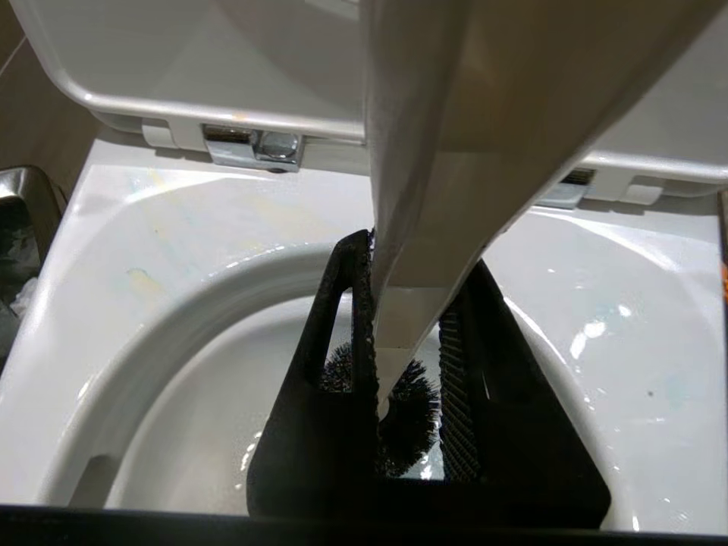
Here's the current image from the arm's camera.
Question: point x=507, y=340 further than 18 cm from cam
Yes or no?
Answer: No.

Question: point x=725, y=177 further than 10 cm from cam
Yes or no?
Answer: Yes.

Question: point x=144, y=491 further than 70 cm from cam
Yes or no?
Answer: No.

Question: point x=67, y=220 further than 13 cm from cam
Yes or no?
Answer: Yes.

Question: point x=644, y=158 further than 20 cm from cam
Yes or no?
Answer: Yes.

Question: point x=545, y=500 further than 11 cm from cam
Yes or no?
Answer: No.

